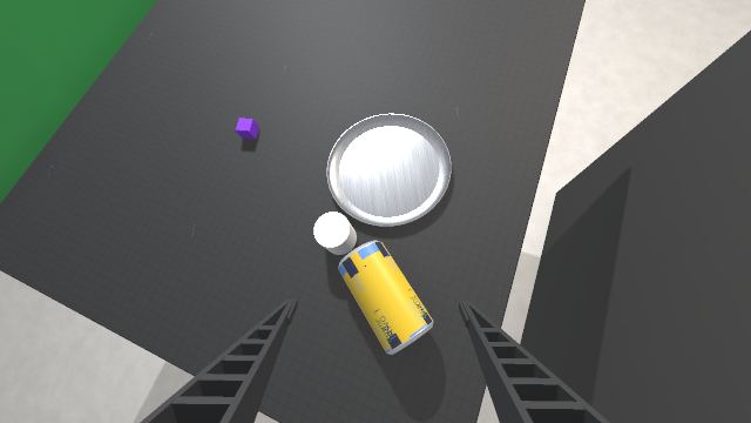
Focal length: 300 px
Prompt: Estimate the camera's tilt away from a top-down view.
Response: about 20 deg

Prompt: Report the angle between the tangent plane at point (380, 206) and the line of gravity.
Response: about 90 deg

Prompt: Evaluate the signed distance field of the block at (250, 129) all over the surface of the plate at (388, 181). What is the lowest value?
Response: about 13.9 cm

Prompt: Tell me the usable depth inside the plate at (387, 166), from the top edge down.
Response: about 1.0 cm

